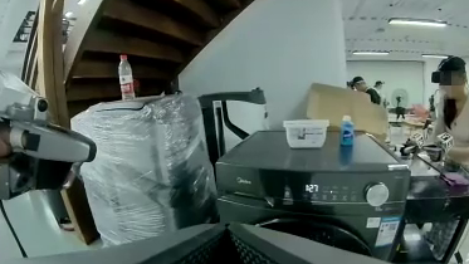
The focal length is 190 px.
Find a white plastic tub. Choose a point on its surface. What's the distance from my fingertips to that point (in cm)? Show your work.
Where the fingertips would meet: at (219, 222), depth ≈ 10.7 cm
White plastic tub: at (303, 133), depth ≈ 66.6 cm
Forward = object depth - fingertip depth = 66.6 - 10.7 = 55.9 cm
Right of the fingertips ≈ 27.2 cm
Down from the fingertips ≈ -5.4 cm
Straight-line distance = sqrt(forward^2 + right^2 + down^2) = sqrt(55.9^2 + 27.2^2 + (-5.4)^2) = 62.4 cm
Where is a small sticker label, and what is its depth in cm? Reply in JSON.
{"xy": [387, 230], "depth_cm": 42.5}
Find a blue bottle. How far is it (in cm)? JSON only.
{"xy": [348, 131], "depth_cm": 64.9}
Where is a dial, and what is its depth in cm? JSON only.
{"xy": [376, 194], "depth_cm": 41.5}
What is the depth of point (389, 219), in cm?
42.1
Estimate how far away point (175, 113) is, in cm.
85.7
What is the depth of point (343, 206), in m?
0.464
